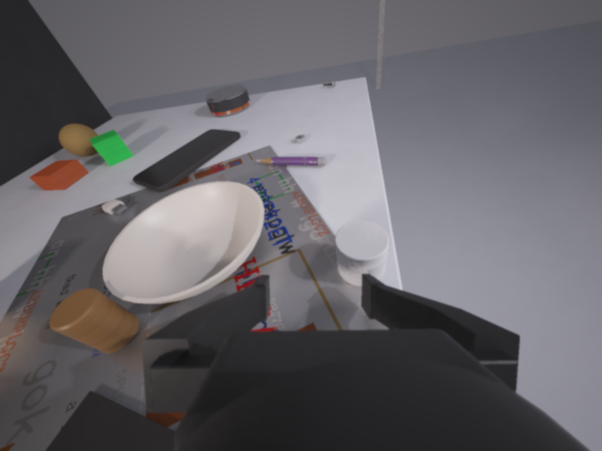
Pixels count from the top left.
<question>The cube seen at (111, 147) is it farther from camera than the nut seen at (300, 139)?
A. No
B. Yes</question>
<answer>B</answer>
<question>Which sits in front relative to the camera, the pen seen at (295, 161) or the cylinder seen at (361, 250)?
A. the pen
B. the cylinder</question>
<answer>B</answer>
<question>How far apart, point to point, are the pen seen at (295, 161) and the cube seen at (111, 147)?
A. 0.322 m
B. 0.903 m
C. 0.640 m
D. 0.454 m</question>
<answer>A</answer>
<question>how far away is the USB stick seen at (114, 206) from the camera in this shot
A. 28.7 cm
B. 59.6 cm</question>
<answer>A</answer>
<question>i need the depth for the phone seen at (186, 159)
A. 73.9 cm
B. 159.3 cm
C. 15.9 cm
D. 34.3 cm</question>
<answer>D</answer>
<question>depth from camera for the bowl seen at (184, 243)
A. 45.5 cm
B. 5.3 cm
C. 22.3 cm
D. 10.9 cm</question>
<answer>C</answer>
